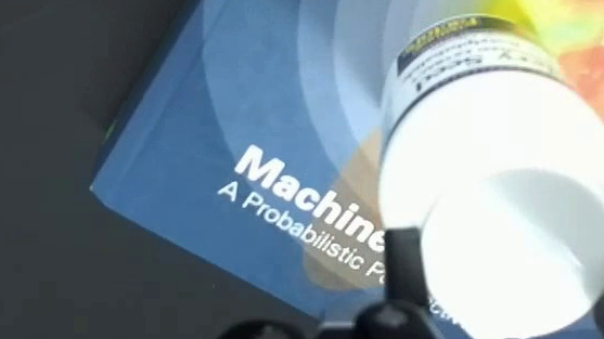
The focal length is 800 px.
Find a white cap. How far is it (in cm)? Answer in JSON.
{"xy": [526, 261], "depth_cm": 16.2}
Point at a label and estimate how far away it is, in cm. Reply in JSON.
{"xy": [473, 54], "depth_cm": 18.7}
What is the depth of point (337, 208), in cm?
28.6
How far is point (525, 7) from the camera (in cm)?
24.7
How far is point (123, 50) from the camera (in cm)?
30.1
